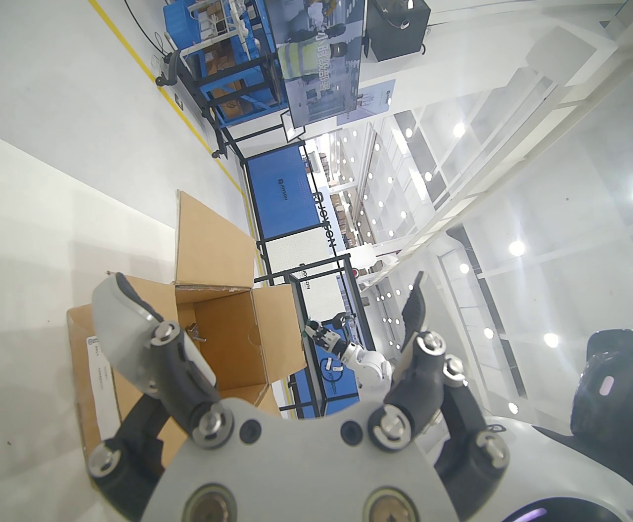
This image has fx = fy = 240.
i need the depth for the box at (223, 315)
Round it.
That's 57cm.
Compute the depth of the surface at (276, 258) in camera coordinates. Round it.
Estimated at 355cm.
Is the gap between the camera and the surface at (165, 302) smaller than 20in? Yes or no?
Yes
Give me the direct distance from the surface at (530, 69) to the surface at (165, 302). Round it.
They're about 532cm apart.
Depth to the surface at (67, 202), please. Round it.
Its depth is about 32cm.
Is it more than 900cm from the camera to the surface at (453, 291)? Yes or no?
No
